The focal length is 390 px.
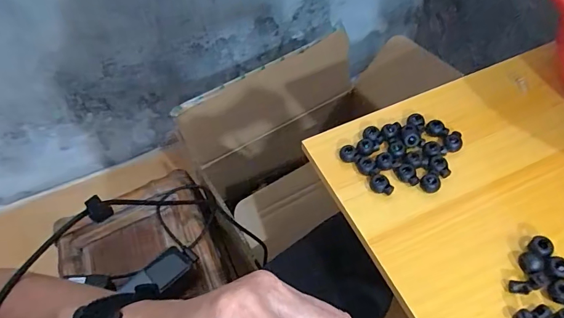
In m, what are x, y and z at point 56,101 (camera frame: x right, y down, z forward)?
(-0.525, -0.133, 0.899)

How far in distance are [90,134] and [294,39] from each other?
576 mm

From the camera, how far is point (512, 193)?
1.155 ft

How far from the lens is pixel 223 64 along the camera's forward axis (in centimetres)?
97.6

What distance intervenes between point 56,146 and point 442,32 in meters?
1.08

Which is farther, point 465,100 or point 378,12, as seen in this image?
point 378,12

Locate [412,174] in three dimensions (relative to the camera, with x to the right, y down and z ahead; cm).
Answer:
(12.2, 1.5, 36.1)

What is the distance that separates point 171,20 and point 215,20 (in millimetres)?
101

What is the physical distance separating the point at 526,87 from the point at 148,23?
752 millimetres

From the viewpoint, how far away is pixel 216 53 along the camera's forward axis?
95.4cm

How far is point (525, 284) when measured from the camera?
29.6cm

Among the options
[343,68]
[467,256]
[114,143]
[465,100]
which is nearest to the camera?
[467,256]

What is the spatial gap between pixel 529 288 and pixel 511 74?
25.7 centimetres

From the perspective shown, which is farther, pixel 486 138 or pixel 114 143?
pixel 114 143

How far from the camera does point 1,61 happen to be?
0.81m

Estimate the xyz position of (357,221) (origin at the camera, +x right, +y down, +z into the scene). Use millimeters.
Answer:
(68, 56, 348)

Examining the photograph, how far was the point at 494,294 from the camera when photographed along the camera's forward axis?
0.30m

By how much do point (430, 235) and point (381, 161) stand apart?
0.270ft

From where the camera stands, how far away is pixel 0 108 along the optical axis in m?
0.86

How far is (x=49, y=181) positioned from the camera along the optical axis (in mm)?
1030

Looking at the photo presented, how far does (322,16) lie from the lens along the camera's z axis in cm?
99.4

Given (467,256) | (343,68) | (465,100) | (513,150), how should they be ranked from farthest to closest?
(343,68) > (465,100) > (513,150) > (467,256)

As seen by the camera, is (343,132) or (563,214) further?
(343,132)
